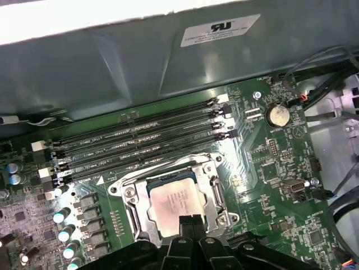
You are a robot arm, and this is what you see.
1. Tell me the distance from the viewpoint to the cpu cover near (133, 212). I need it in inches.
I'd say 7.2 inches.
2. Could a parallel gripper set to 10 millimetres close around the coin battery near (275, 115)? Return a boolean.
false
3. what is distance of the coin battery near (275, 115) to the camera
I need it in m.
The depth is 0.203 metres.
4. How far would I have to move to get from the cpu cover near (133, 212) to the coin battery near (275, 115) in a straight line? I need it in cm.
Roughly 15.2 centimetres.
